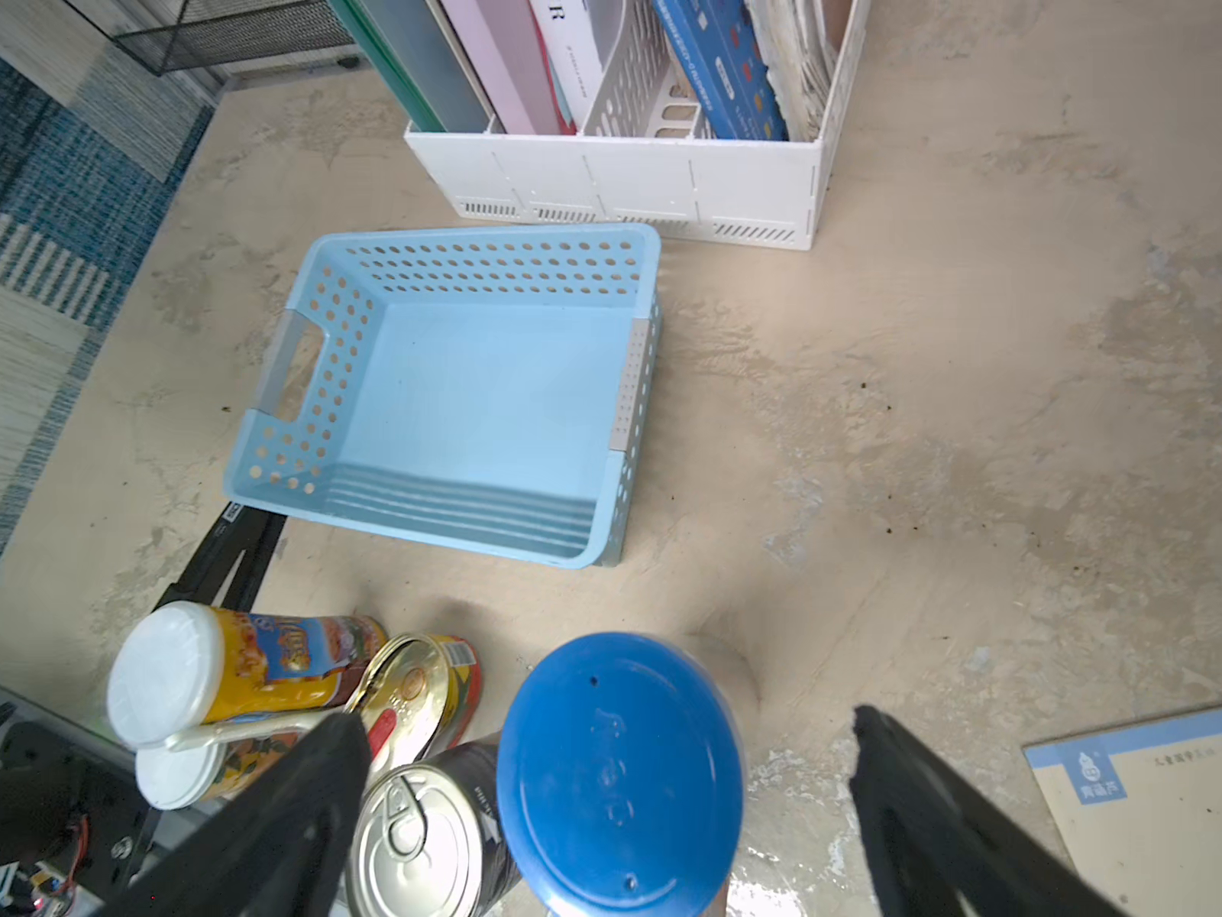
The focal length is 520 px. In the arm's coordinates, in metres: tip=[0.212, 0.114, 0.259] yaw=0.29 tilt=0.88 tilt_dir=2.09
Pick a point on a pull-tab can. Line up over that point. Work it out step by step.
Pull-tab can: at (421, 841)
Where the gripper would land: (655, 726)
Gap right in the picture: about -0.129 m
Gap up in the picture: about -0.055 m
Picture right, in the arm's axes = (cos(yaw), sin(yaw)) = (cos(0.29), sin(0.29)) = (0.958, 0.286)
Picture up, in the arm's axes = (-sin(yaw), cos(yaw)) = (-0.286, 0.958)
Move = gap right * picture right + gap up * picture up = -0.129 * (0.958, 0.286) + (-0.055) * (-0.286, 0.958) = (-0.108, -0.090) m
Target = tip + move = (0.212, 0.114) + (-0.108, -0.090) = (0.104, 0.024) m
Length of the move = sqrt((-0.108)^2 + (-0.090)^2) = 0.141 m
Lined up before the move (within 0.02 m)? 0.141 >= 0.02, so no
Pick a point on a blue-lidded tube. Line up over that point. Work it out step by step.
Blue-lidded tube: at (619, 770)
Where the gripper would land: (655, 726)
Gap right in the picture: about -0.009 m
Gap up in the picture: about -0.011 m
Picture right, in the arm's axes = (cos(yaw), sin(yaw)) = (cos(0.29), sin(0.29)) = (0.958, 0.286)
Picture up, in the arm's axes = (-sin(yaw), cos(yaw)) = (-0.286, 0.958)
Move = gap right * picture right + gap up * picture up = -0.009 * (0.958, 0.286) + (-0.011) * (-0.286, 0.958) = (-0.005, -0.013) m
Target = tip + move = (0.212, 0.114) + (-0.005, -0.013) = (0.207, 0.101) m
Length of the move = sqrt((-0.005)^2 + (-0.013)^2) = 0.014 m
Lined up before the move (within 0.02 m)? 0.014 < 0.02, so yes
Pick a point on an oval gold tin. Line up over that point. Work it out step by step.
Oval gold tin: at (413, 682)
Where the gripper would land: (655, 726)
Gap right in the picture: about -0.190 m
Gap up in the picture: about 0.008 m
Picture right, in the arm's axes = (cos(yaw), sin(yaw)) = (cos(0.29), sin(0.29)) = (0.958, 0.286)
Picture up, in the arm's axes = (-sin(yaw), cos(yaw)) = (-0.286, 0.958)
Move = gap right * picture right + gap up * picture up = -0.190 * (0.958, 0.286) + 0.008 * (-0.286, 0.958) = (-0.184, -0.047) m
Target = tip + move = (0.212, 0.114) + (-0.184, -0.047) = (0.028, 0.067) m
Length of the move = sqrt((-0.184)^2 + (-0.047)^2) = 0.190 m
Lined up before the move (within 0.02 m)? 0.190 >= 0.02, so no
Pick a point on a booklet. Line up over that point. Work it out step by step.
Booklet: at (1190, 801)
Where the gripper would land: (655, 726)
Gap right in the picture: about 0.221 m
Gap up in the picture: about -0.039 m
Picture right, in the arm's axes = (cos(yaw), sin(yaw)) = (cos(0.29), sin(0.29)) = (0.958, 0.286)
Picture up, in the arm's axes = (-sin(yaw), cos(yaw)) = (-0.286, 0.958)
Move = gap right * picture right + gap up * picture up = 0.221 * (0.958, 0.286) + (-0.039) * (-0.286, 0.958) = (0.223, 0.026) m
Target = tip + move = (0.212, 0.114) + (0.223, 0.026) = (0.435, 0.140) m
Length of the move = sqrt(0.223^2 + 0.026^2) = 0.225 m
Lined up before the move (within 0.02 m)? 0.225 >= 0.02, so no
